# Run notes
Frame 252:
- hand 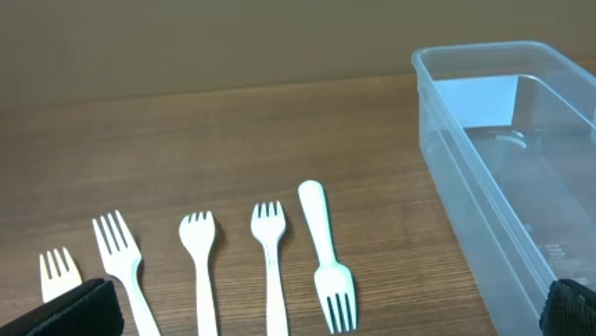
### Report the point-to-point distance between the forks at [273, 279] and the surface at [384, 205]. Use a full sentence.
The actual distance between the forks at [273, 279] and the surface at [384, 205] is close to 119 millimetres.

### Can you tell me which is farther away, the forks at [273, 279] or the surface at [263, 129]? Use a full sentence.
For the forks at [273, 279] versus the surface at [263, 129], the deeper object is the surface at [263, 129].

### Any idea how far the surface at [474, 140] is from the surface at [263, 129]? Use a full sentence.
The distance from the surface at [474, 140] to the surface at [263, 129] is 233 millimetres.

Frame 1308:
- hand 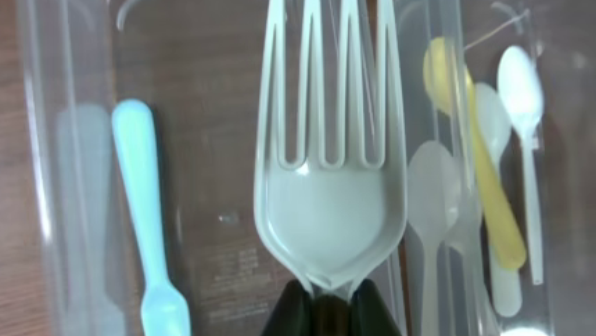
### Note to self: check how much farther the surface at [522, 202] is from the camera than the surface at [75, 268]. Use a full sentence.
From the camera, the surface at [522, 202] is more distant than the surface at [75, 268] by 49 millimetres.

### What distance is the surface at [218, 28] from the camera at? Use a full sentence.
Seen from the camera, the surface at [218, 28] lies at a depth of 276 millimetres.

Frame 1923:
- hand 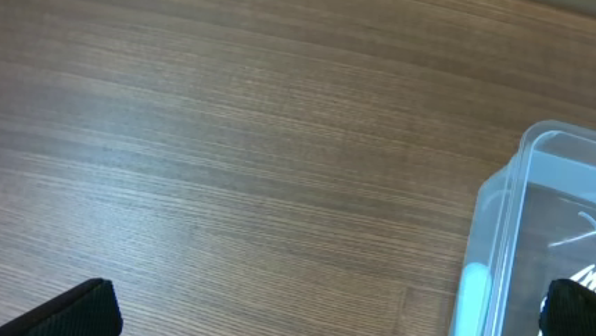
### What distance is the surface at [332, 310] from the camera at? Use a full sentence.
The surface at [332, 310] has a depth from the camera of 334 millimetres.

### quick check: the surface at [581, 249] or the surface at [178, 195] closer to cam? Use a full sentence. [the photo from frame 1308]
Of the surface at [581, 249] and the surface at [178, 195], the lower depth value goes to the surface at [178, 195].

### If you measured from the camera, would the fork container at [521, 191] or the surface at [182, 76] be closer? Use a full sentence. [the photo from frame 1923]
Looking at the fork container at [521, 191] and the surface at [182, 76], what sits nearer the lens is the fork container at [521, 191].

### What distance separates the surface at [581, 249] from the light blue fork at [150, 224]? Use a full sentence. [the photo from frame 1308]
Measured in 3D, the distance from the surface at [581, 249] to the light blue fork at [150, 224] is 302 millimetres.

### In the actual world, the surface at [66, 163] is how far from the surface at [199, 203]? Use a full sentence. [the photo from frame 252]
Measured point to point, the surface at [66, 163] and the surface at [199, 203] are 185 millimetres apart.

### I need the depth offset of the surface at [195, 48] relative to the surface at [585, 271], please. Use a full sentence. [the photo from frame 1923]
The depth offset of the surface at [195, 48] relative to the surface at [585, 271] is 60 millimetres.

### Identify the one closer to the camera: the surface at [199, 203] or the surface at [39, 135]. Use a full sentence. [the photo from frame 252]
Of the surface at [199, 203] and the surface at [39, 135], the camera is closer to the surface at [199, 203].

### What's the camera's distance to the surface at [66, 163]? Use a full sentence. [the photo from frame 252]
Along the camera's viewing axis, the surface at [66, 163] is 505 millimetres out.

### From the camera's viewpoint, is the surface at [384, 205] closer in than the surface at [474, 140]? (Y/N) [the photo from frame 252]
Y

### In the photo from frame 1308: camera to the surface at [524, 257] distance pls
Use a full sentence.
The surface at [524, 257] appears at a camera distance of 300 millimetres.

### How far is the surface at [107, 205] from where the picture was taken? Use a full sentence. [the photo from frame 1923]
In camera coordinates, the surface at [107, 205] has a depth of 359 millimetres.

